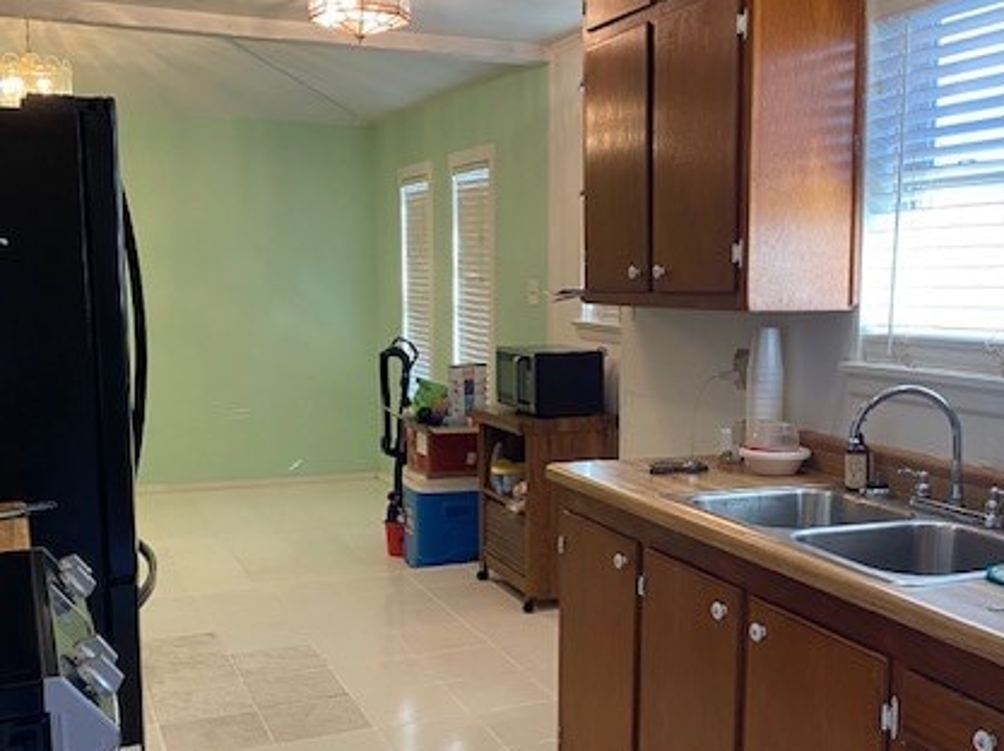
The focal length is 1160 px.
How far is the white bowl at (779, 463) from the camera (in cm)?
295.3
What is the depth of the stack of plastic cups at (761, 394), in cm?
308.2
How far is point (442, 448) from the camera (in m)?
5.621
